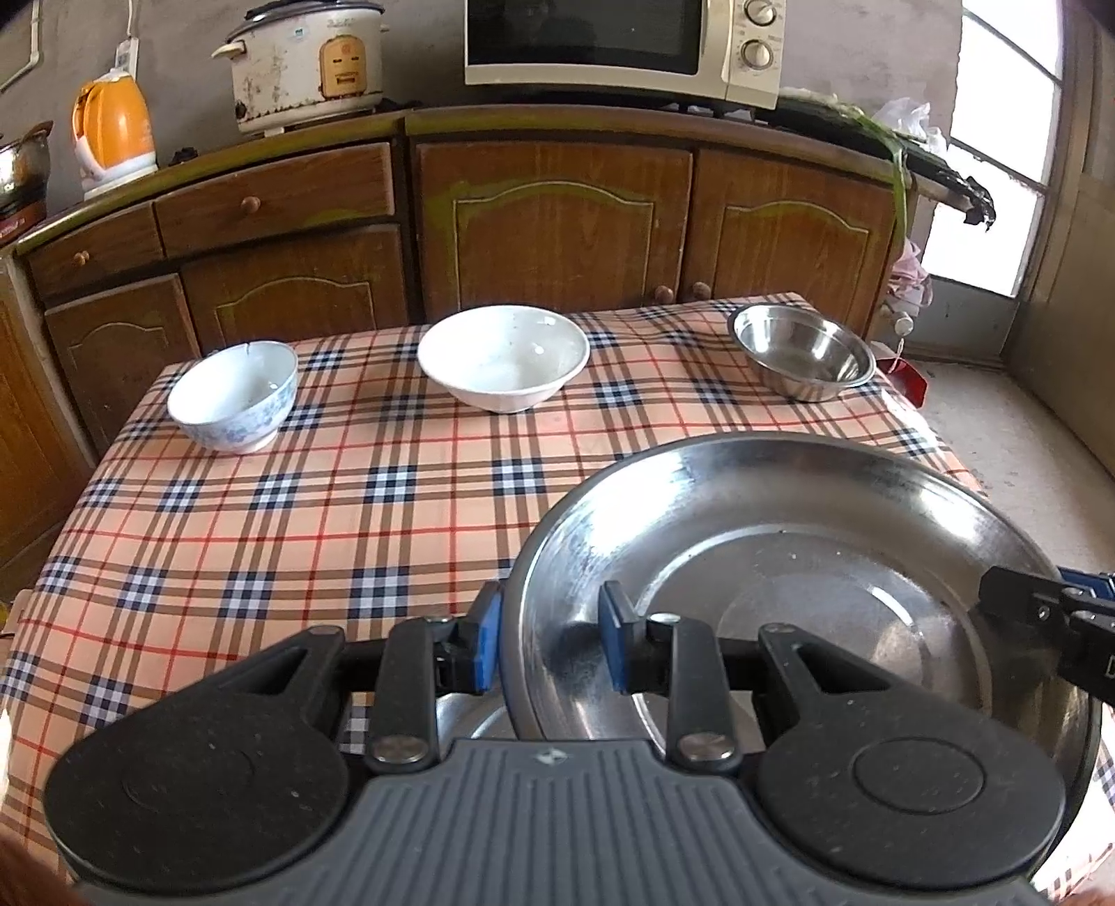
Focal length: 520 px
Q1. What is the camera-relative position of the rice cooker, in centimeters, with the axes x right, y up, z backward?
A1. (-38.8, 64.5, -54.7)

